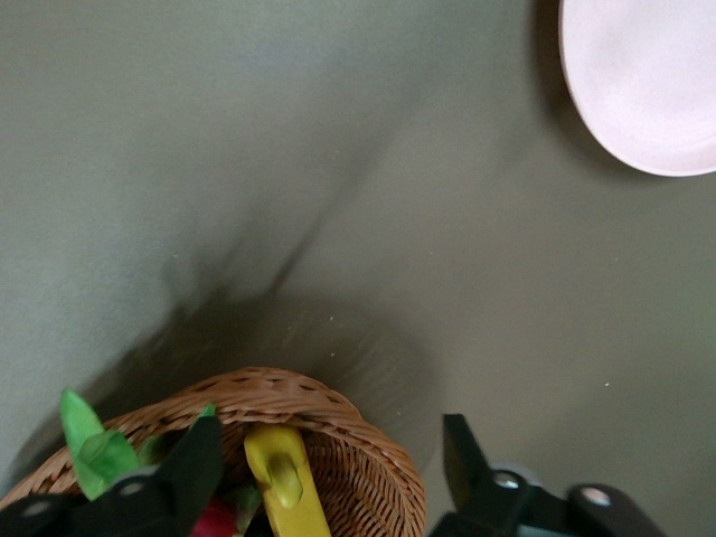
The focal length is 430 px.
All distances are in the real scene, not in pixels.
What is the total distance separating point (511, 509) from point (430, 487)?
0.314 metres

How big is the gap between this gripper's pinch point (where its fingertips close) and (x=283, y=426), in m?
0.099

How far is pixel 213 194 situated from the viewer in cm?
24.5

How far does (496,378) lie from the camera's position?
33.8 centimetres

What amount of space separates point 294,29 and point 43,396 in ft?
0.901

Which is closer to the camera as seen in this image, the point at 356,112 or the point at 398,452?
the point at 356,112

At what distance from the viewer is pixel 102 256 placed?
0.249m

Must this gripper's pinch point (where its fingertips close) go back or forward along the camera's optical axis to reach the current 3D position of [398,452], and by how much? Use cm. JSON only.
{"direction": "forward", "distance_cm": 9.6}

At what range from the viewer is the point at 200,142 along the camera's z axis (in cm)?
23.3

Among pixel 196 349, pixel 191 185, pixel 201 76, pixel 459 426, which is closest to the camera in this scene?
pixel 459 426

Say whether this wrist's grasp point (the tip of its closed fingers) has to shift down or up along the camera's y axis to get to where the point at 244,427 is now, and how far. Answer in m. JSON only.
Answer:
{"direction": "down", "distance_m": 0.051}

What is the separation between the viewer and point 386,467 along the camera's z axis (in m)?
0.262

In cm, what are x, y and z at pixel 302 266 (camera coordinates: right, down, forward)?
(-3.6, -0.2, 27.3)

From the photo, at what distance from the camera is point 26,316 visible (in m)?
0.256

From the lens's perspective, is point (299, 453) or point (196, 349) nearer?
point (299, 453)

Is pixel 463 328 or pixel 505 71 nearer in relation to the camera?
pixel 505 71

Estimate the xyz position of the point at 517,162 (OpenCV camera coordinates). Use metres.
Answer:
(0.097, -0.067, 0.267)

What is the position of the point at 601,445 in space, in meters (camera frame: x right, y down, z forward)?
(0.221, 0.161, 0.393)

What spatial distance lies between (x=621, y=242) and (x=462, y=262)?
0.119 meters

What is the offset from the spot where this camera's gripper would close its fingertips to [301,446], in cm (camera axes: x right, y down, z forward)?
(-2.4, 4.5, 9.3)

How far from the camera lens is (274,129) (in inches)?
9.31

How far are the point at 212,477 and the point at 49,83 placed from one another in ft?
0.665

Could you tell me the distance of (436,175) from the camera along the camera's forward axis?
262mm

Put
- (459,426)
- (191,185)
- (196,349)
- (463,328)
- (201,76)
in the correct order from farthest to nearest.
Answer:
(463,328)
(196,349)
(191,185)
(201,76)
(459,426)

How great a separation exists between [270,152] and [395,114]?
0.074 meters

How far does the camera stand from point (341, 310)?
290 millimetres

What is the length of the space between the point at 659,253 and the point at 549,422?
0.535 feet
